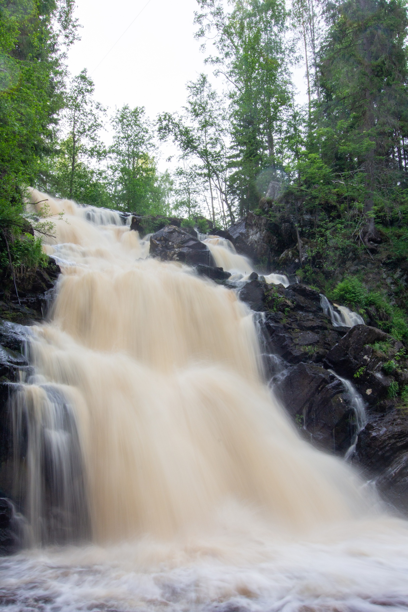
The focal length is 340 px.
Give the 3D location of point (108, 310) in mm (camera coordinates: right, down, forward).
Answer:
(-2432, 109, 8812)

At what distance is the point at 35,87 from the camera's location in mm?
10023

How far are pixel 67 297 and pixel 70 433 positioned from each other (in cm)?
440

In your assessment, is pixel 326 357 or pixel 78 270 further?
pixel 78 270

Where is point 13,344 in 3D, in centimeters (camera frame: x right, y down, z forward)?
(-333, 68, 603)

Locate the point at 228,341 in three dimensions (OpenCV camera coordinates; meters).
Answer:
(0.63, 0.91, 8.82)

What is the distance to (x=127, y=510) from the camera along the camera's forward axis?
191 inches

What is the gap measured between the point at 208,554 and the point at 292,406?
12.2 feet

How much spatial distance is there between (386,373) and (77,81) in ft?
78.2

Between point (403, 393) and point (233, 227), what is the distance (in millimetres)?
13124

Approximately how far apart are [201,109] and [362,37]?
33.5ft

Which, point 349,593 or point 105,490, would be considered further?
point 105,490

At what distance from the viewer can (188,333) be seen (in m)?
9.05

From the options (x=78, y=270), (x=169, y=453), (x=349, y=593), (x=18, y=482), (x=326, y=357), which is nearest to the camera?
(x=349, y=593)

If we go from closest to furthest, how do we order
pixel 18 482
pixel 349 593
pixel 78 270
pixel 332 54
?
pixel 349 593 → pixel 18 482 → pixel 78 270 → pixel 332 54

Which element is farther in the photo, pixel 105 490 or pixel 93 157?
pixel 93 157

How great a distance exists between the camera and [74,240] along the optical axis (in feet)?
44.7

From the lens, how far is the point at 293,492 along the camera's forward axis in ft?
18.7

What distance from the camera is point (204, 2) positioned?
22.4 metres

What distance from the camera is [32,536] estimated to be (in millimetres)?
4359

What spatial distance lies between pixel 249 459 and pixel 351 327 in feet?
16.9

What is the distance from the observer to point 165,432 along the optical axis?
19.3ft

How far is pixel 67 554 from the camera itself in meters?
4.28
